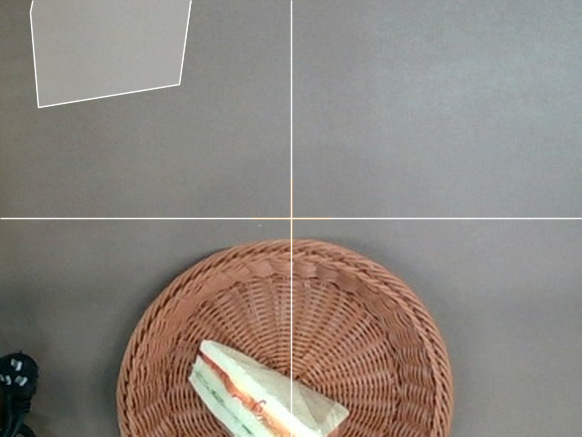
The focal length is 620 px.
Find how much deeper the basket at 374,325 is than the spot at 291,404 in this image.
7.3 cm
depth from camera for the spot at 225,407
50.8 cm
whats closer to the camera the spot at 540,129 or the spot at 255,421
the spot at 255,421
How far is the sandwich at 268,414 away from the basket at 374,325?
13.6 cm
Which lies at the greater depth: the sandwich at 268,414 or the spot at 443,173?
the spot at 443,173
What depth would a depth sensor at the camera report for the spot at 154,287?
56.0 cm
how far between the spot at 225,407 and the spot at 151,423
8.3 cm
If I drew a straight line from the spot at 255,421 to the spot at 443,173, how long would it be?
27.6 cm
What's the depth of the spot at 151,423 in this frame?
54.0 cm
